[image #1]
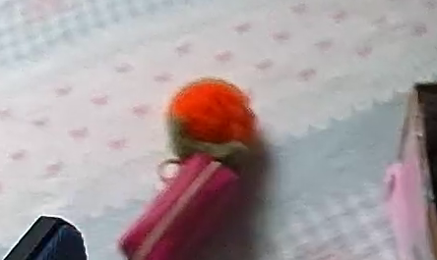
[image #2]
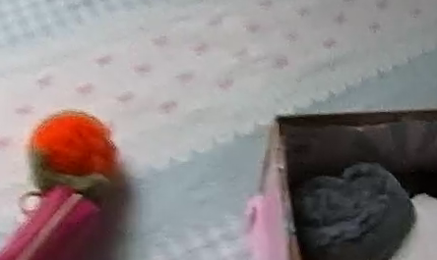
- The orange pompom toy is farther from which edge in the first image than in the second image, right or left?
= left
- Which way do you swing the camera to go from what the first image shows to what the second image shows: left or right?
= right
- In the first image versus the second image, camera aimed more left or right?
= left
